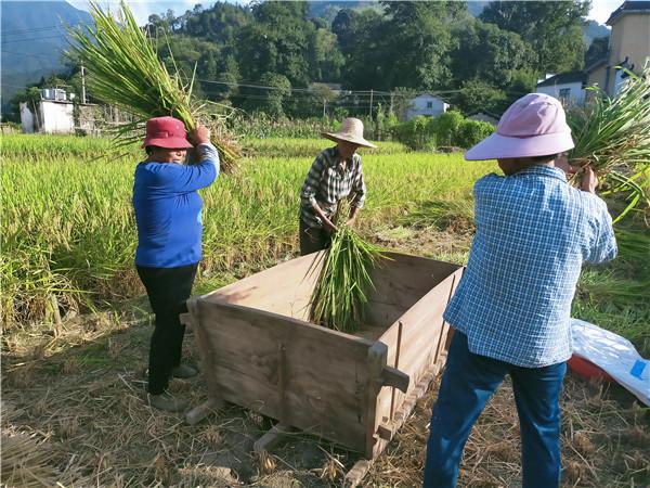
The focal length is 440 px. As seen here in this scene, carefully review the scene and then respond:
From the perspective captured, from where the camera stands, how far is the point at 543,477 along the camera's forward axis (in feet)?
4.83

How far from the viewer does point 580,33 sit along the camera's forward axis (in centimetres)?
5200

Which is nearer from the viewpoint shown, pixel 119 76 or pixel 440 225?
pixel 119 76

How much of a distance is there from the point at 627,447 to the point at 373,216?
150 inches

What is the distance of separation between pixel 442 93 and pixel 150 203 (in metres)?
46.1

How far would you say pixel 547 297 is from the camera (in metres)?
1.31

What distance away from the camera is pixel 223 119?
2.85 m

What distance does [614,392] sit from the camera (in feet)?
7.89

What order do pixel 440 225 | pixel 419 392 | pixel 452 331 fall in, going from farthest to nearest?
1. pixel 440 225
2. pixel 452 331
3. pixel 419 392

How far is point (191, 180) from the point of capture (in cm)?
203

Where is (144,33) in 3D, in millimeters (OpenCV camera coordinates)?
(-1033, -1207, 2533)

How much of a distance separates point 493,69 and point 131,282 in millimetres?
50395

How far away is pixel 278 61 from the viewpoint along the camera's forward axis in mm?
49656

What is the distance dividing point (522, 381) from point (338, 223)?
62.6 inches

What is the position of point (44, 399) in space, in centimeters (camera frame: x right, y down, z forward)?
(-138, 77, 218)

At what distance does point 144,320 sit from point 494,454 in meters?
2.26

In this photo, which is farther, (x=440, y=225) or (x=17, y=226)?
(x=440, y=225)

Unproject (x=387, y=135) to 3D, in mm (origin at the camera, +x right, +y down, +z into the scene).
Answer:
(3085, -5393, 21906)

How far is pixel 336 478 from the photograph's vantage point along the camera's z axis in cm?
176

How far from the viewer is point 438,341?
233cm

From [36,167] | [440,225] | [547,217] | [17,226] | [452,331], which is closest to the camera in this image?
[547,217]

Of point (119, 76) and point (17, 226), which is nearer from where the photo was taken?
point (119, 76)

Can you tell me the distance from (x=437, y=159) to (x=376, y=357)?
8.37 m
